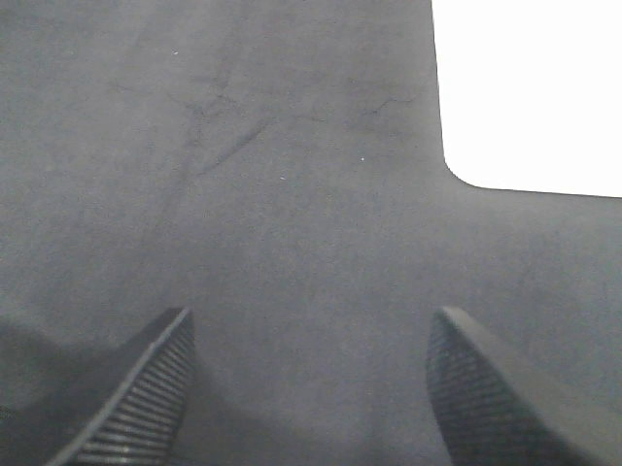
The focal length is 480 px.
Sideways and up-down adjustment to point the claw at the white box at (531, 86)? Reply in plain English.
I'd say 21.8 centimetres to the right and 2.1 centimetres up.

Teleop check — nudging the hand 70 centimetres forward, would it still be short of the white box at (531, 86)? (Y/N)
N.

